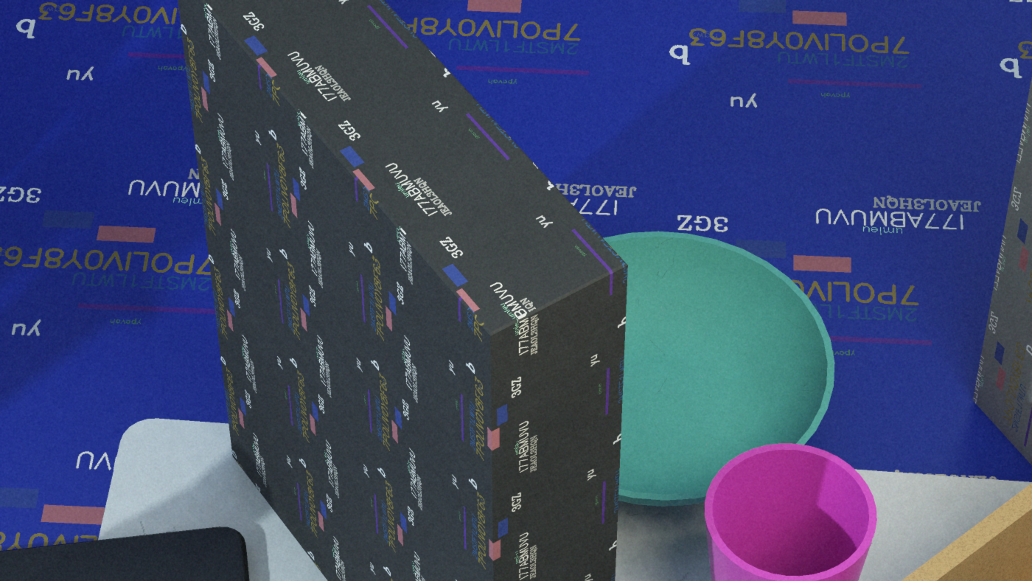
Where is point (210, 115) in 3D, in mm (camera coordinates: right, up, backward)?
(-111, 64, -1100)

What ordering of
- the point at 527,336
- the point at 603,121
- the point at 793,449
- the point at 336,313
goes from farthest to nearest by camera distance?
the point at 603,121 → the point at 793,449 → the point at 336,313 → the point at 527,336

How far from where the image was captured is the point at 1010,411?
1.271m

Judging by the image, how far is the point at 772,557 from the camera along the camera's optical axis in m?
1.208

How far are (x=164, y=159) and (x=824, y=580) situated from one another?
41.8 centimetres

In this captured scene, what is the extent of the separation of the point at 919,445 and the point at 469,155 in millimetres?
353

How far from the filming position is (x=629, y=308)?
1.315m

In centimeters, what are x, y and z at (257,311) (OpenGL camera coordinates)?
(-9.9, -0.8, -115.6)

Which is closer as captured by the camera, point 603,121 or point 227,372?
point 227,372

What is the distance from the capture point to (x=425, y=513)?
42.85 inches

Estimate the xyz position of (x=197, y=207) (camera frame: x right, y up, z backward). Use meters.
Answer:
(-0.144, 0.038, -1.372)

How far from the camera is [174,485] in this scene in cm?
126.9

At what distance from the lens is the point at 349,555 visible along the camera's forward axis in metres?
1.194

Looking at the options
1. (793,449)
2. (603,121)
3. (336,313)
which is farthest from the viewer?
(603,121)

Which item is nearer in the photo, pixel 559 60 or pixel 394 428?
pixel 394 428

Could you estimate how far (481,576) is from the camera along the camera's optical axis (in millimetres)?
1065

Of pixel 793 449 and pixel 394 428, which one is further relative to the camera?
pixel 793 449

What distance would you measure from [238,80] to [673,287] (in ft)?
1.036

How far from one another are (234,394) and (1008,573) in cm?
32.0

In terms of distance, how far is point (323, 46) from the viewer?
40.84 inches

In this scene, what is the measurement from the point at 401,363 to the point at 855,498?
0.215m

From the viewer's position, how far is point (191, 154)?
1393 mm

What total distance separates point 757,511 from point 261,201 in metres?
0.240
